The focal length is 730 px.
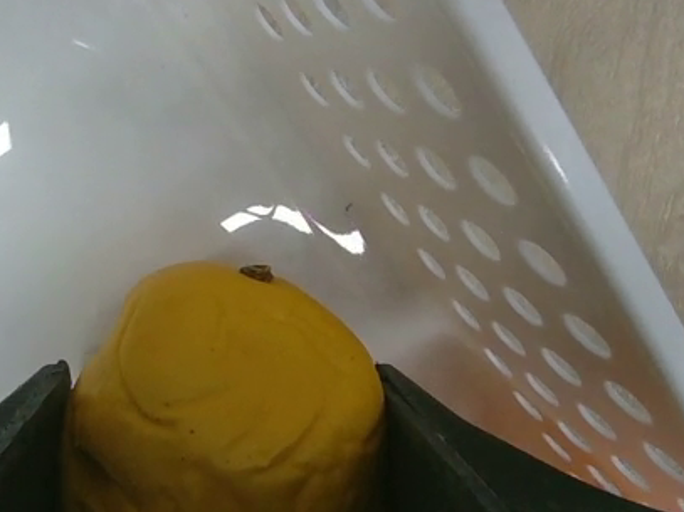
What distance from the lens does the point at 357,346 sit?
0.427ft

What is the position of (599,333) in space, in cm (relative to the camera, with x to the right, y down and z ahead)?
(3.7, 1.1, 11.2)

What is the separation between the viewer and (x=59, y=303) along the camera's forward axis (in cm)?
15.2

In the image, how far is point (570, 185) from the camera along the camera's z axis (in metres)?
0.090

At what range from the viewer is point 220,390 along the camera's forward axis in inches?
4.48

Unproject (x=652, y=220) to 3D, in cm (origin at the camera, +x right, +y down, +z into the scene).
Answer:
(7.9, -0.9, 20.3)

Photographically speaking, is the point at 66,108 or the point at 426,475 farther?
the point at 66,108

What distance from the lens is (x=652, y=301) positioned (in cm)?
9.8

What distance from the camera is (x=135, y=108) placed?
14.8 cm

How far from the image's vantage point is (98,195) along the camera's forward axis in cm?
15.0

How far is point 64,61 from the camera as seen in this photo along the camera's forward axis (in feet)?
0.463

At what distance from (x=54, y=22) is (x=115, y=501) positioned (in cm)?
9.2

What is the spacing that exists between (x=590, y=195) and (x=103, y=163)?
98mm

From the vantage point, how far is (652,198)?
201 millimetres

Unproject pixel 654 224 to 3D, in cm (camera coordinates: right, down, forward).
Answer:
(8.0, -0.8, 20.3)

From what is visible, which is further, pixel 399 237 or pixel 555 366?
pixel 399 237

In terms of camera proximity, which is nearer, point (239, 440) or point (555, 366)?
point (239, 440)

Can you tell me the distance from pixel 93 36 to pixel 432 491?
106 mm

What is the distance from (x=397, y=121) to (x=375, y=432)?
5.0 centimetres

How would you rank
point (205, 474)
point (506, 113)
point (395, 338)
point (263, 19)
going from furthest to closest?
point (395, 338) → point (263, 19) → point (205, 474) → point (506, 113)

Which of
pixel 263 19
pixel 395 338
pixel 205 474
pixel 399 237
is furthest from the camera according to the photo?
pixel 395 338

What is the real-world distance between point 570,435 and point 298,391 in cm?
7.6

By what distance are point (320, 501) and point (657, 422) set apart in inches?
2.07
